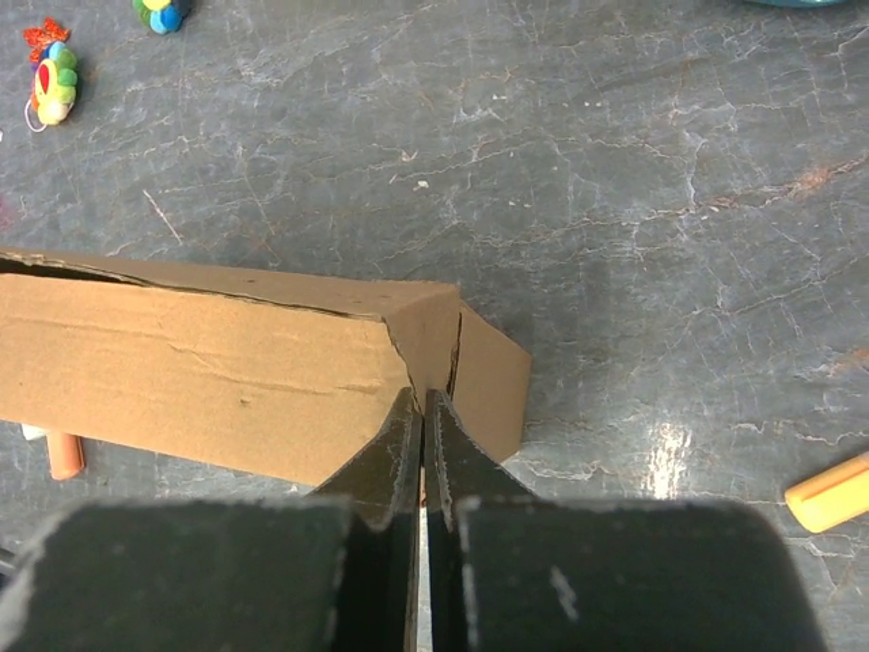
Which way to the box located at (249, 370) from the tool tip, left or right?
left
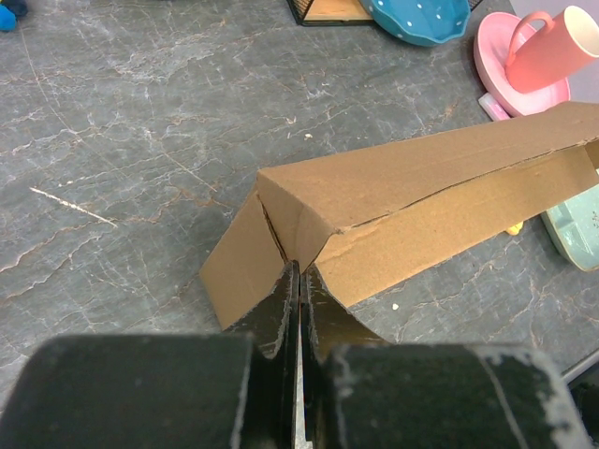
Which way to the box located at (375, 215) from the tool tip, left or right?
right
